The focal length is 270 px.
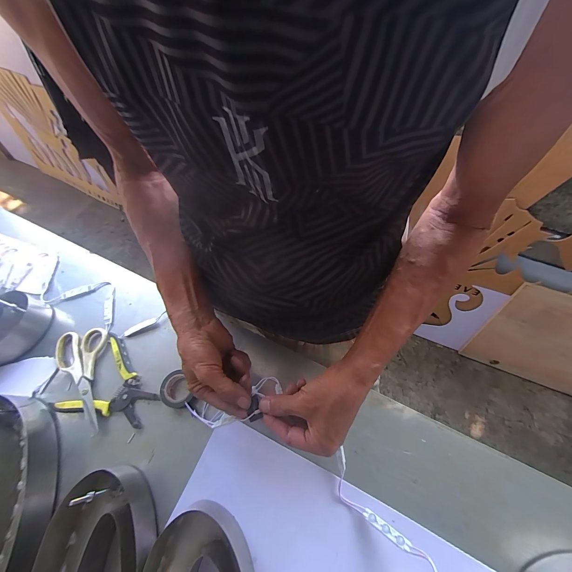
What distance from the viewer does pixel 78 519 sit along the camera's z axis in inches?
14.40

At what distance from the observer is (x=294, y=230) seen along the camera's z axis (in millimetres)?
273

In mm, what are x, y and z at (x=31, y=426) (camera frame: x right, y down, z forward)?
(-378, 208, 400)

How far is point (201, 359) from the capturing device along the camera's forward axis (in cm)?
32.1

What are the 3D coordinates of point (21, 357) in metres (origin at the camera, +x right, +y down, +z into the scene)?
(-0.480, 0.129, 0.488)

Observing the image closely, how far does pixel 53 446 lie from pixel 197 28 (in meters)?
0.555

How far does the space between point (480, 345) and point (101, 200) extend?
7.307 ft

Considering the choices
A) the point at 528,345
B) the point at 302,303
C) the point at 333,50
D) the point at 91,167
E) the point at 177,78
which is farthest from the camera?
the point at 91,167

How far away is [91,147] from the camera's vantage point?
1323mm

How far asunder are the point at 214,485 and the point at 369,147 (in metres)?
0.451

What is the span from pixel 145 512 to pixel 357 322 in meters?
0.408

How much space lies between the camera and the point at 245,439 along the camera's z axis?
15.79 inches

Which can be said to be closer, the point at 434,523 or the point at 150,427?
the point at 434,523

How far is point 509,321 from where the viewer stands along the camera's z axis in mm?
1029

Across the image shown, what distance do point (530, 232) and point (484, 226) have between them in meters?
0.718

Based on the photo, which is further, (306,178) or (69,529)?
(69,529)

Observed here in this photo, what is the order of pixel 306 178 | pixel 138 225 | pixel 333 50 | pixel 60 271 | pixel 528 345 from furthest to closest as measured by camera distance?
pixel 528 345, pixel 60 271, pixel 138 225, pixel 306 178, pixel 333 50

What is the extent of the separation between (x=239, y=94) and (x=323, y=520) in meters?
0.481

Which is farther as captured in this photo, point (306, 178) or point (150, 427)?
point (150, 427)

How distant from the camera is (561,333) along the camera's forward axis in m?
0.957

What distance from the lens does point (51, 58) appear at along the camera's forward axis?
222mm

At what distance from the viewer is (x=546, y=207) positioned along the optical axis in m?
0.759

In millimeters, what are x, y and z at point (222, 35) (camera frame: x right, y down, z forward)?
(-33, -130, 140)
